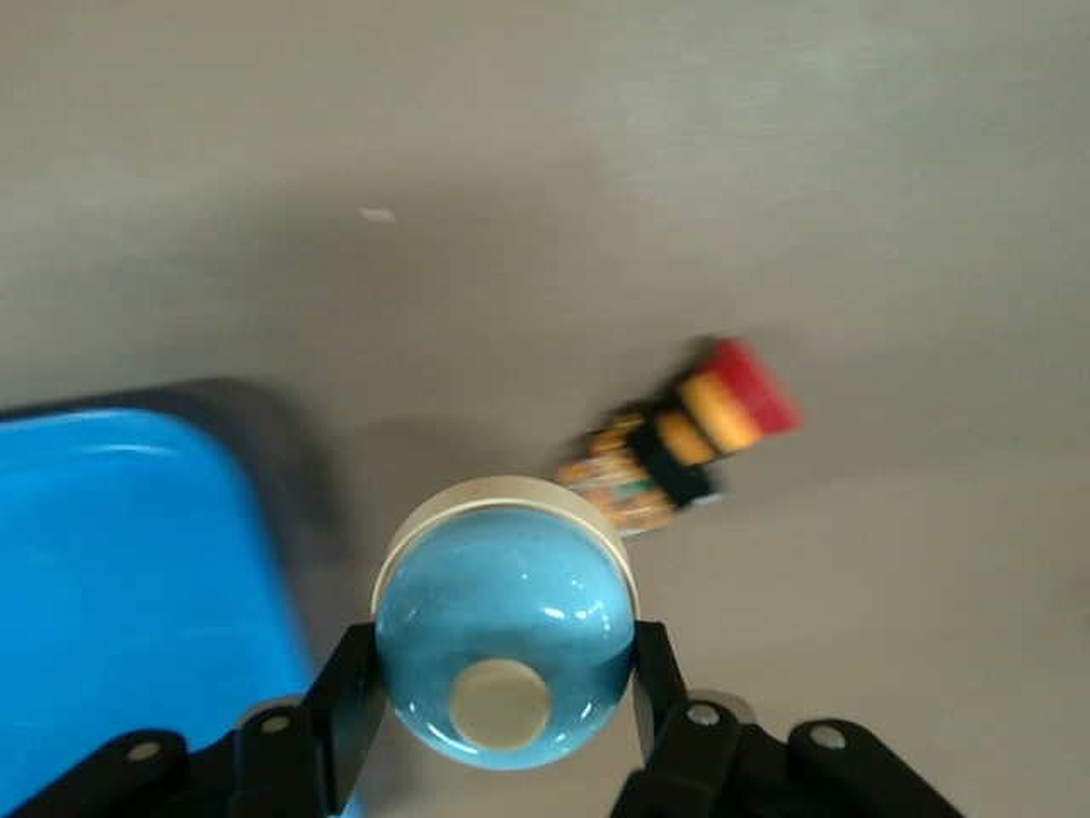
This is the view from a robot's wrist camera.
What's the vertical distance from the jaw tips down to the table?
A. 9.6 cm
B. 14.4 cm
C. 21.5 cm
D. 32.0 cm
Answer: A.
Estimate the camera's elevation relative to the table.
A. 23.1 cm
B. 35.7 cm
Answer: A.
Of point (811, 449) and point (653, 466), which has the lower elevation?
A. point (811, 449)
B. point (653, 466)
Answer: A.
